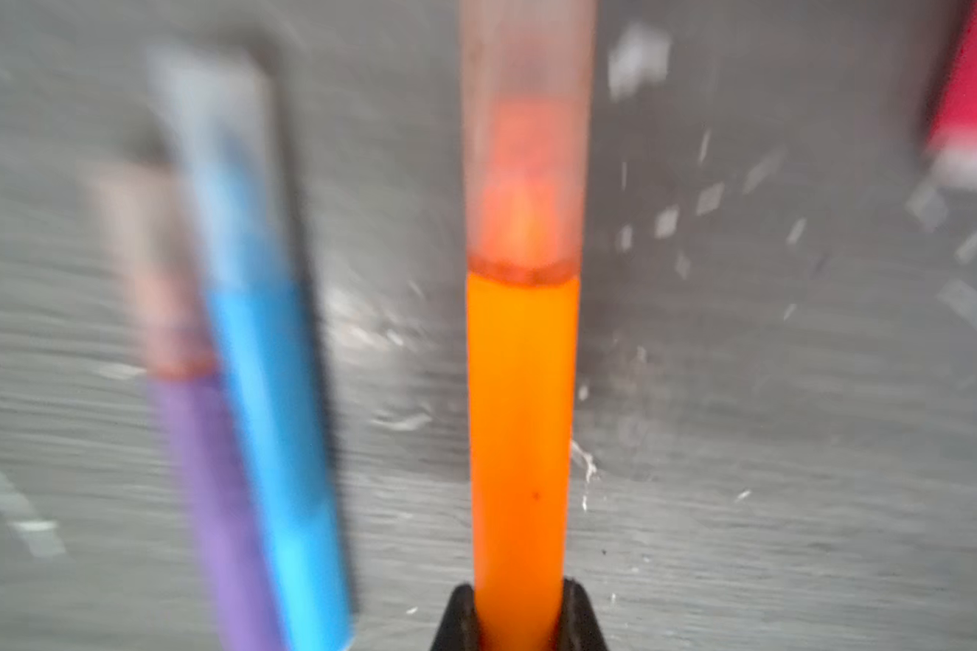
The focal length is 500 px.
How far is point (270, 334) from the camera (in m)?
0.09
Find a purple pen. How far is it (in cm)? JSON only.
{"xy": [137, 194], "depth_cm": 9.5}
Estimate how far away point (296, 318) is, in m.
0.10
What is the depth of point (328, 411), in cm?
11.3
